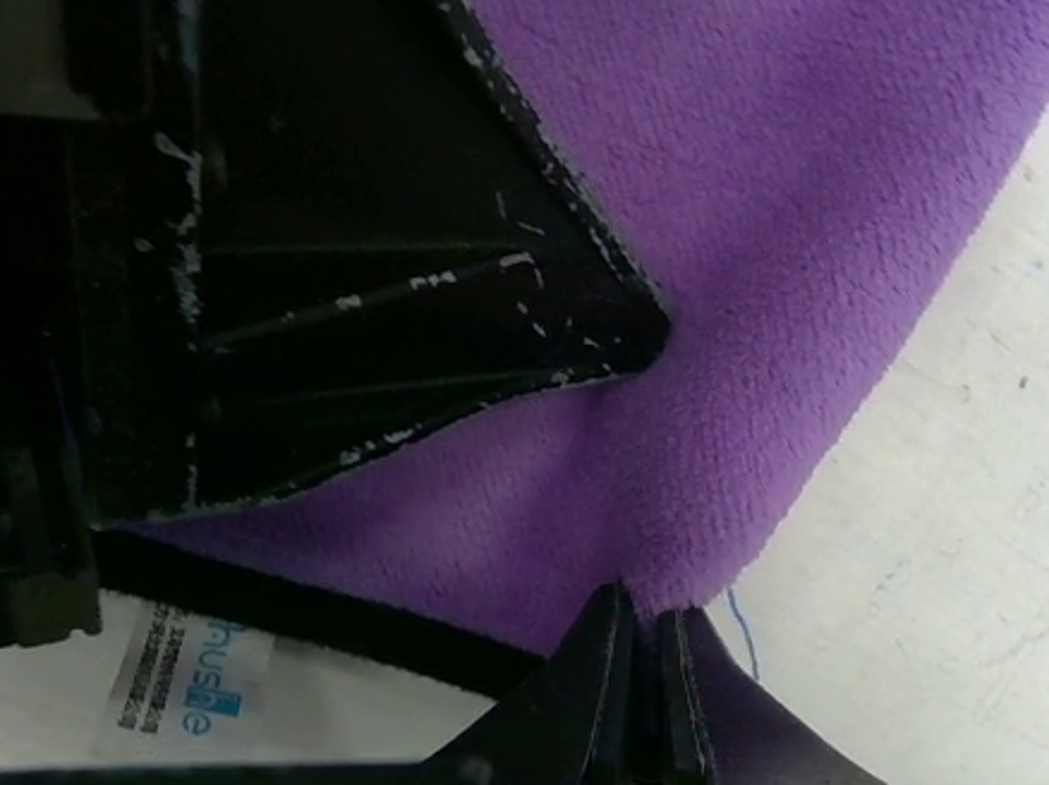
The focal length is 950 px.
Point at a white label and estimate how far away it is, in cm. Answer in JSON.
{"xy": [188, 697], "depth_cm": 16.3}
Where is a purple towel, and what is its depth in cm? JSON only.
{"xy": [793, 99], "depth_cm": 14.7}
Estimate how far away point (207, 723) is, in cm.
16.4
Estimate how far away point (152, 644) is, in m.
0.16
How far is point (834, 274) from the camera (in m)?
0.14
